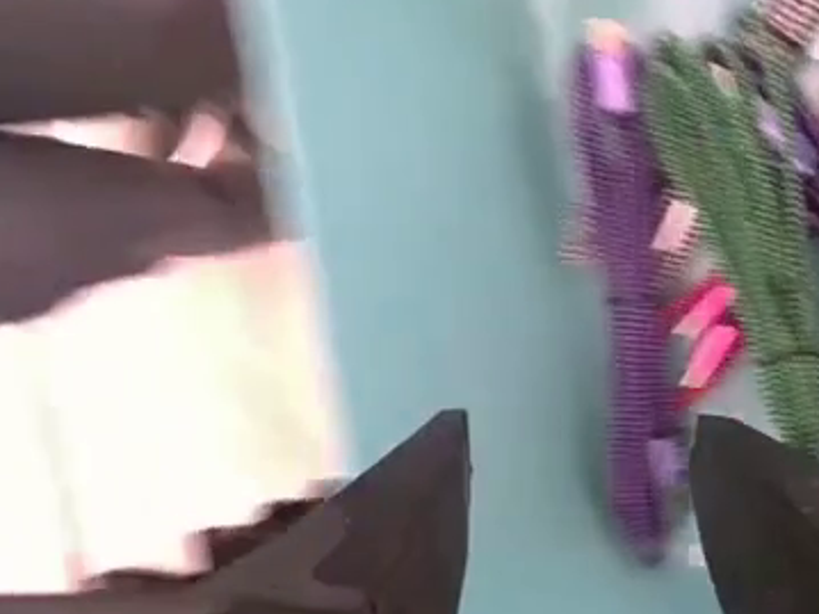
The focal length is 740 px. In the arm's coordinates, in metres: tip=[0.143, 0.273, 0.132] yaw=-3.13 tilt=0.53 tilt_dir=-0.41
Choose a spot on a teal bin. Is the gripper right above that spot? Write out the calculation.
Teal bin: pixel (414, 195)
Going straight down, the gripper lands at: (760, 316)
Error right in the picture ≈ -0.087 m
Error up in the picture ≈ 0.036 m
Picture right, in the arm's axes = (cos(yaw), sin(yaw)) = (cos(-3.13), sin(-3.13)) = (-1.000, -0.012)
Picture up, in the arm's axes = (-sin(yaw), cos(yaw)) = (0.012, -1.000)
Move = error right × picture right + error up × picture up = -0.087 × (-1.000, -0.012) + 0.036 × (0.012, -1.000) = (0.087, -0.035) m
New position = tip + move = (0.143, 0.273) + (0.087, -0.035) = (0.230, 0.238) m
Distance to move = √(0.087² + (-0.035)²) = 0.094 m
Lined up (within 0.02 m)? 0.094 ≥ 0.02, so no
